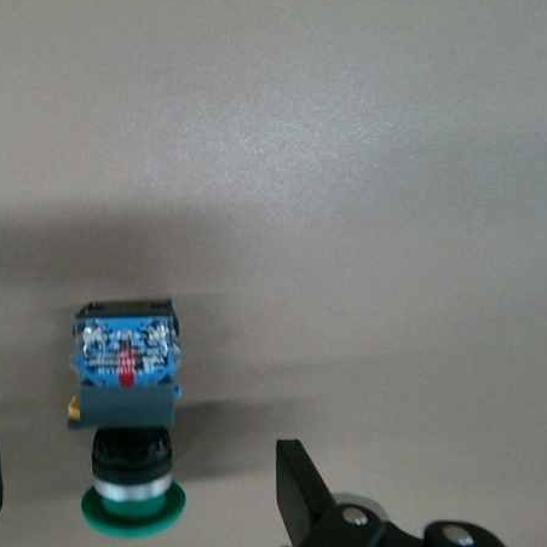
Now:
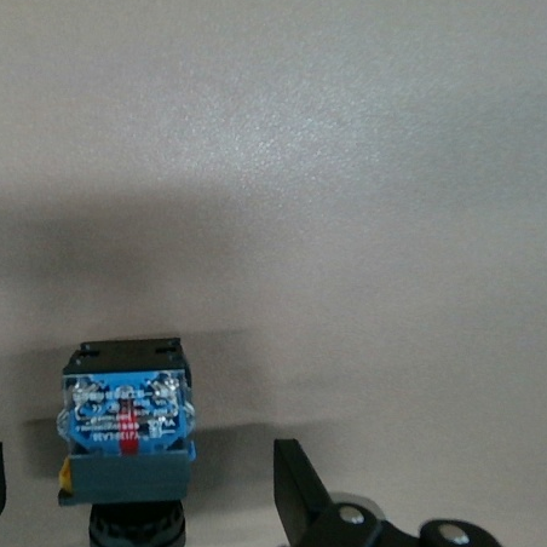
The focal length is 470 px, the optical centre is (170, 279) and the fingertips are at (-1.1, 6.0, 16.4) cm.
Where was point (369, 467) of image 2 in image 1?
[345, 442]
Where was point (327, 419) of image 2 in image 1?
[305, 398]
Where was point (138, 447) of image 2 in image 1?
[134, 381]
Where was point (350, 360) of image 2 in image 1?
[331, 349]
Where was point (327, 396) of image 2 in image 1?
[302, 377]
